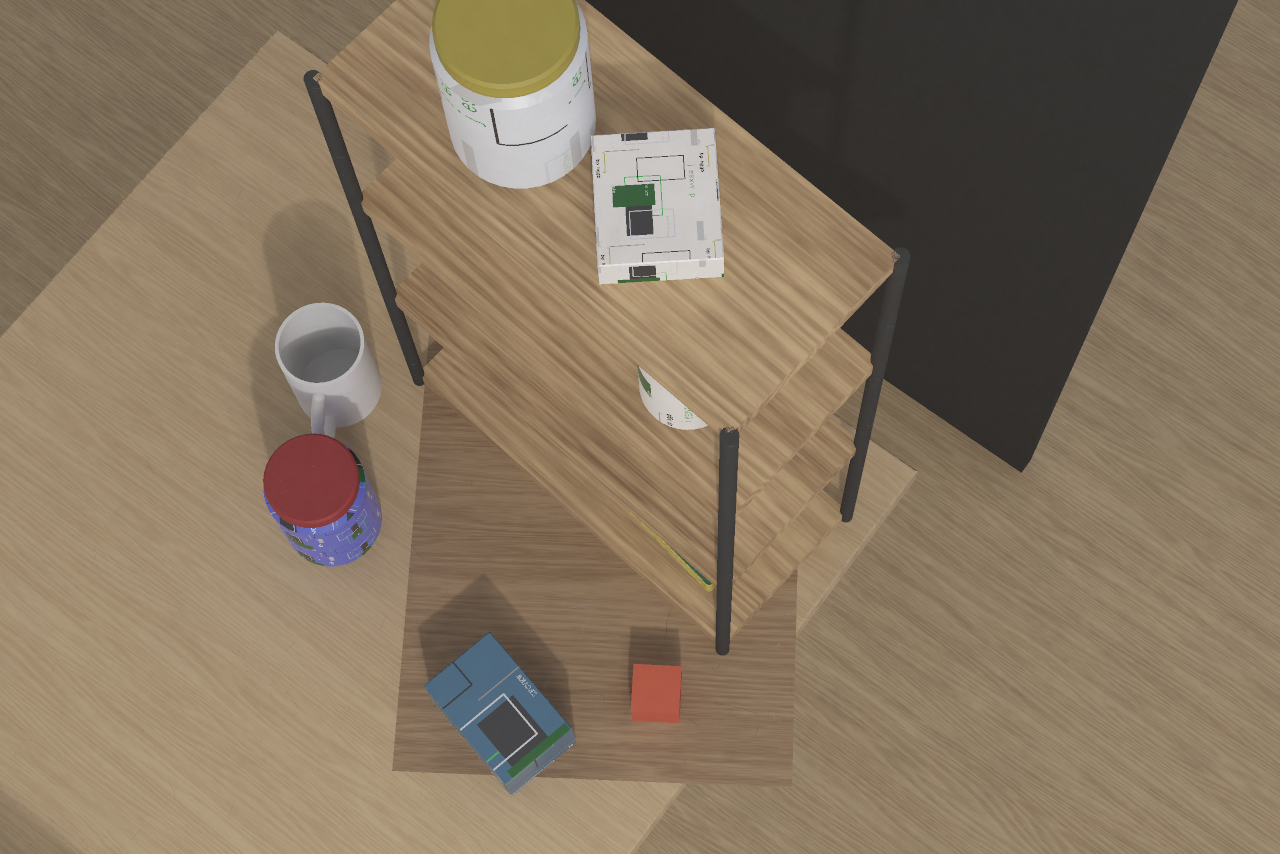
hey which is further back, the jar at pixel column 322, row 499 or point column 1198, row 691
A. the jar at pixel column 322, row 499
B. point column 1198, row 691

B. point column 1198, row 691

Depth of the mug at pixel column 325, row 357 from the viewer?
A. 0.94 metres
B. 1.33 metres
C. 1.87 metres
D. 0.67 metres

C. 1.87 metres

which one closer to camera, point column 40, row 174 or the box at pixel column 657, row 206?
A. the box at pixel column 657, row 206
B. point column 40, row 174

A. the box at pixel column 657, row 206

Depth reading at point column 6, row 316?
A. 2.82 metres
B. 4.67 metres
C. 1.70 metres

A. 2.82 metres

